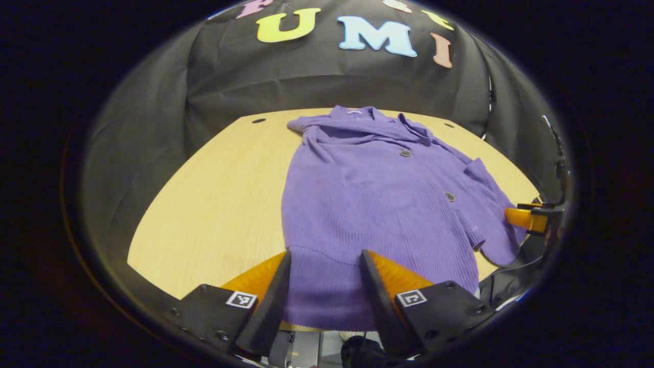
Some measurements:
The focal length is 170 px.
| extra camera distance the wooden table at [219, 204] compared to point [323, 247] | 6.0 cm |
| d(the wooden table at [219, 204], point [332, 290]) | 22.1 cm |
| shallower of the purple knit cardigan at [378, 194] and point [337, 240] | Point [337, 240] |
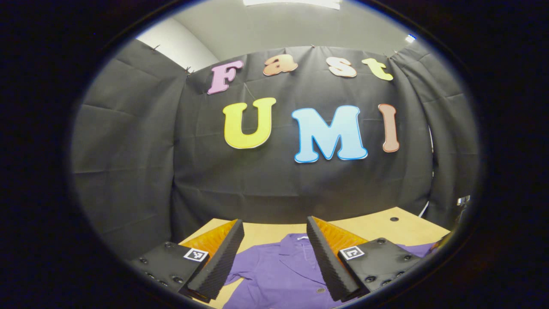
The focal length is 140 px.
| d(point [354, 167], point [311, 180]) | 25.1 cm |
